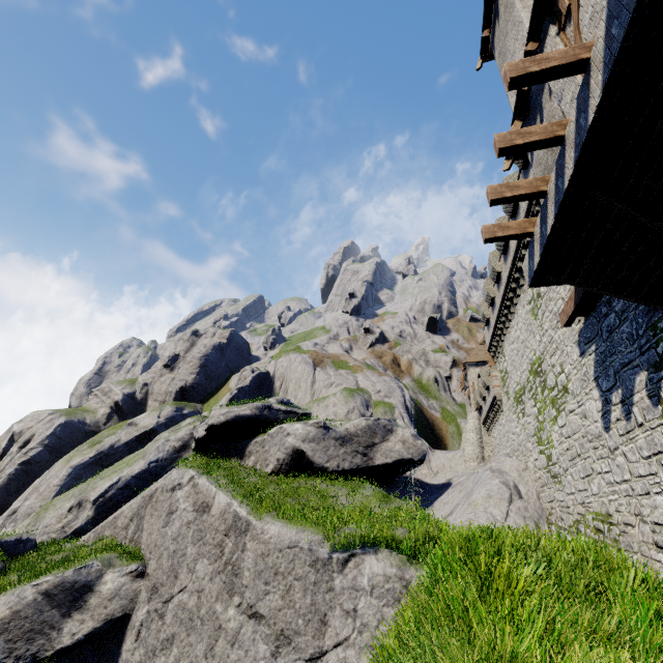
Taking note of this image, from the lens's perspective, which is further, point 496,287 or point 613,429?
point 496,287

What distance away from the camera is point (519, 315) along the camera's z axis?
20.6 m

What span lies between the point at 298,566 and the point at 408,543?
520 cm

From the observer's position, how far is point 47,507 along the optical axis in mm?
29891

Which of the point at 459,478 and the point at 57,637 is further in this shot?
the point at 459,478

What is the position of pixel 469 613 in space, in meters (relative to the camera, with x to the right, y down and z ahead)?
(2.03, 4.14, 4.86)

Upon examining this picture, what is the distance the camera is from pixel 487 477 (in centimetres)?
2186

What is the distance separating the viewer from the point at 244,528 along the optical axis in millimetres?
18047

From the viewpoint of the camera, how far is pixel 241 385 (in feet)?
164

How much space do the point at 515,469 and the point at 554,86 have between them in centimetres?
2057

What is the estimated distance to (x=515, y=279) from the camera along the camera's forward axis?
19688 millimetres

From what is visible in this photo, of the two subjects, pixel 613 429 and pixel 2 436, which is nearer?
pixel 613 429

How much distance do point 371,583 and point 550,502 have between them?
10787 mm

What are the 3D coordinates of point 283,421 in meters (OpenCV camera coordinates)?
(-3.91, 7.28, 26.92)

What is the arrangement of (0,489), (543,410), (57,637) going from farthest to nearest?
(0,489), (57,637), (543,410)

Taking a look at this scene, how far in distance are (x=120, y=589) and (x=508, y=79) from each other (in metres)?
30.4

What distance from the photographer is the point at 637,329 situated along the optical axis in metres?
9.25

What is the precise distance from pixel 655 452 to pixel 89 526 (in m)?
39.6

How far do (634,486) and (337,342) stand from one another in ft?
209

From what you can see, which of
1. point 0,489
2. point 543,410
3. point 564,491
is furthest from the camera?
point 0,489

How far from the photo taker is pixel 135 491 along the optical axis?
109ft

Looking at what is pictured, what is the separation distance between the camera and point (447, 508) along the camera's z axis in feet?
85.6

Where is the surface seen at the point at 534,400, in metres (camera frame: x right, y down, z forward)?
(11.61, 3.95, 19.00)
